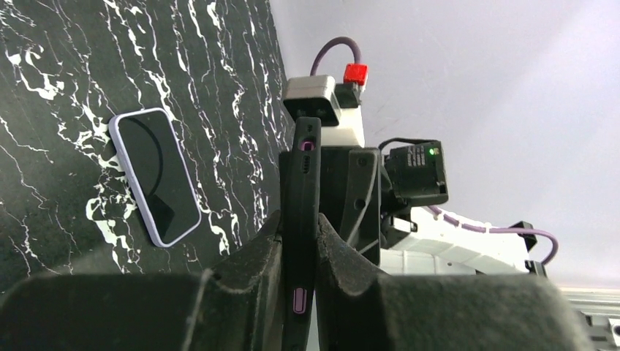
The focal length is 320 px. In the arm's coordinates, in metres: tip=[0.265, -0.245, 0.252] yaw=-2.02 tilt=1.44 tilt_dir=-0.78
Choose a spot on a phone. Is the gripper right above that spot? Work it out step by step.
Phone: pixel (145, 140)
Where the gripper would land: (8, 240)
Error right in the image ≈ 0.087 m
Error up in the image ≈ 0.119 m
Image right, in the arm's axes = (cos(yaw), sin(yaw)) = (cos(-2.02), sin(-2.02)) = (-0.434, -0.901)
Image up, in the arm's axes = (-sin(yaw), cos(yaw)) = (0.901, -0.434)
Move = error right * image right + error up * image up = 0.087 * (-0.434, -0.901) + 0.119 * (0.901, -0.434) = (0.069, -0.130) m
Target = tip + move = (0.265, -0.245) + (0.069, -0.130) = (0.334, -0.375) m
Length of the move = sqrt(0.069^2 + (-0.130)^2) = 0.147 m
Lined up (within 0.02 m)? 0.147 >= 0.02, so no
